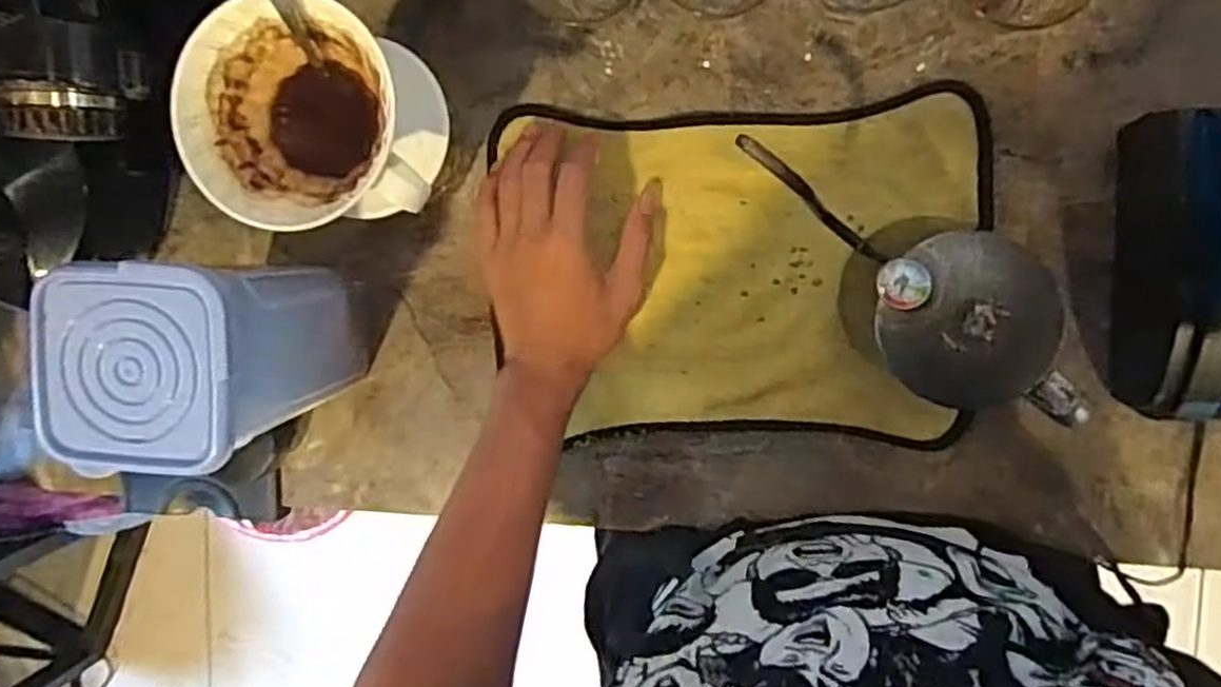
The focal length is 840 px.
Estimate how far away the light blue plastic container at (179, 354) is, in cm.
51.3
